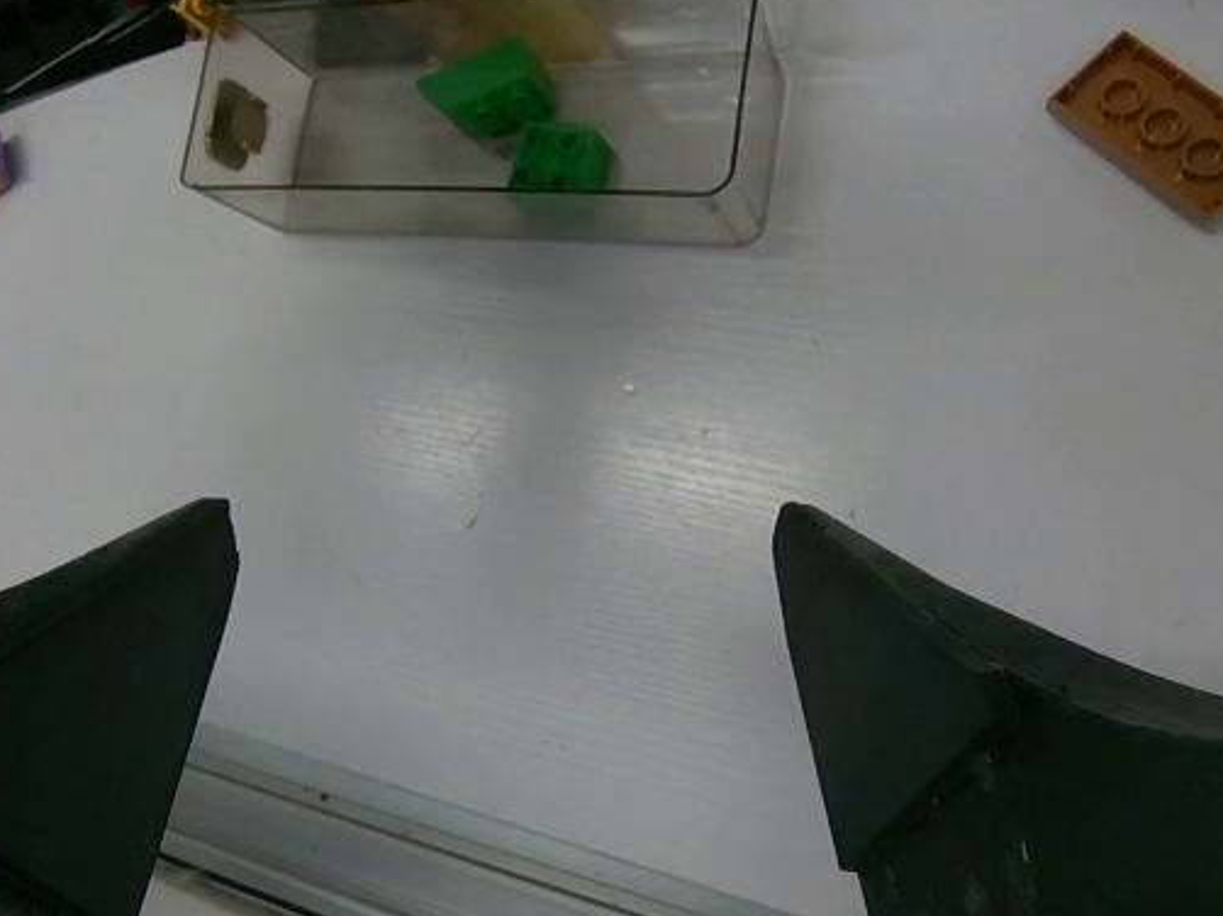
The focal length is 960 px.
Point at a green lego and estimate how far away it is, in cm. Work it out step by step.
Pixel: (493, 93)
Endpoints: (446, 114), (544, 71)
Size in the image = √((544 − 446)² + (114 − 71)²) = 107 px
Physical size ≈ 4.3 cm
Distance = focal length × physical size / size in the image = 960 × 4.3 / 107 = 38.6 cm
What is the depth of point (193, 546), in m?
0.133
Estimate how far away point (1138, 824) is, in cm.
5.9
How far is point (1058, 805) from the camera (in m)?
0.069
